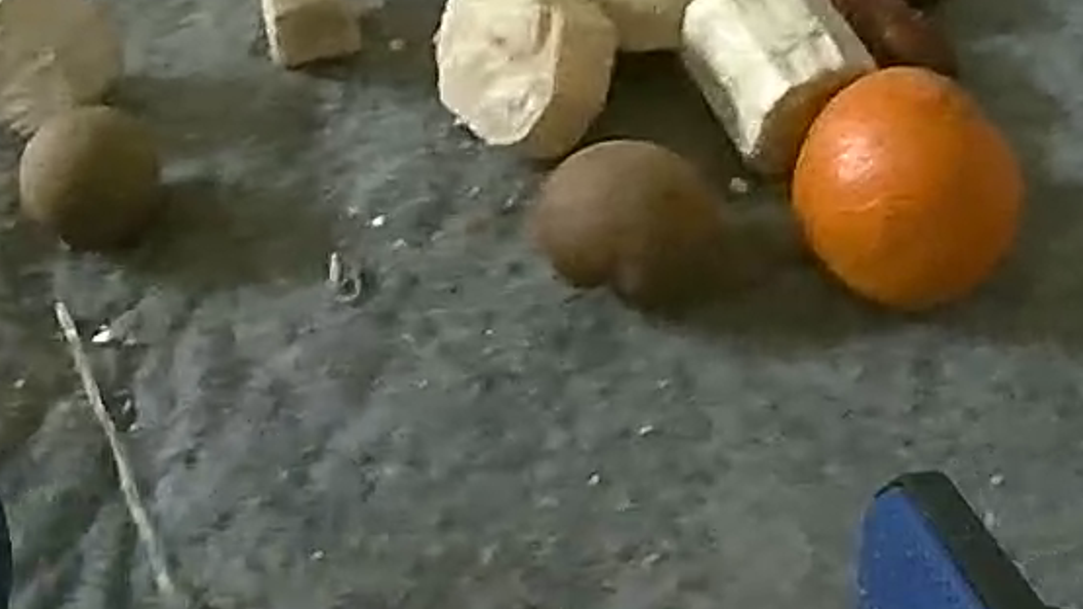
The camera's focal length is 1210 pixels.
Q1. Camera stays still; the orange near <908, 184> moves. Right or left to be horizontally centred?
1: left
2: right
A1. 1

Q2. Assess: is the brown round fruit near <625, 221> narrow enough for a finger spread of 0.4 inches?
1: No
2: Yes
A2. 1

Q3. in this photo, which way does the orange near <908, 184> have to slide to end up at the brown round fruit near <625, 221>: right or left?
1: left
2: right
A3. 1

